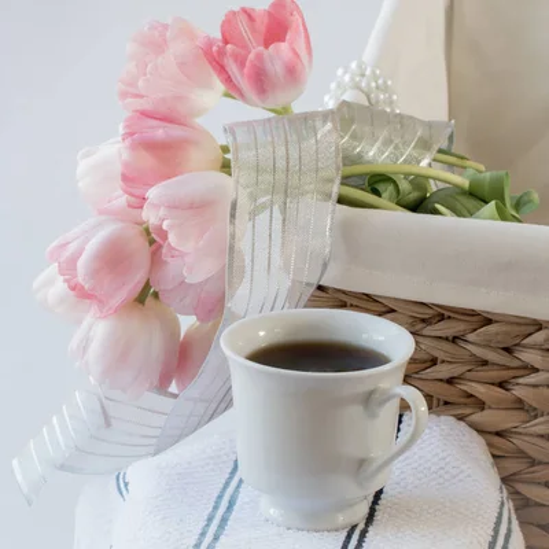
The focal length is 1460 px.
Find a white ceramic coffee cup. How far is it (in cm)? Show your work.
Location: (320, 416)
Endpoints: (317, 529), (320, 309)
Span in the image = √((320 − 317)² + (529 − 309)²) = 220 px
True span ≈ 9.9 cm
Depth = focal length × true span / span in the image = 1460 × 9.9 / 220 = 65.7 cm
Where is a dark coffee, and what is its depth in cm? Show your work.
Location: (319, 357)
Endpoints: (246, 357), (389, 360)
Span in the image = √((389 − 246)² + (360 − 357)²) = 143 px
True span ≈ 6.7 cm
Depth = focal length × true span / span in the image = 1460 × 6.7 / 143 = 68.4 cm
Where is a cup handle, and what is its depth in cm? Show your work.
Location: (408, 439)
Endpoints: (367, 482), (411, 387)
Span in the image = √((411 − 367)² + (482 − 387)²) = 105 px
True span ≈ 4.6 cm
Depth = focal length × true span / span in the image = 1460 × 4.6 / 105 = 64.0 cm
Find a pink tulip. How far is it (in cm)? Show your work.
Location: (192, 221)
Endpoints: (187, 173), (198, 282)
Span in the image = √((198 − 187)² + (282 − 173)²) = 110 px
True span ≈ 5.4 cm
Depth = focal length × true span / span in the image = 1460 × 5.4 / 110 = 71.7 cm
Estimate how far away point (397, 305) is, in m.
0.73
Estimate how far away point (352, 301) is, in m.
0.74
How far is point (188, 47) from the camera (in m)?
0.75
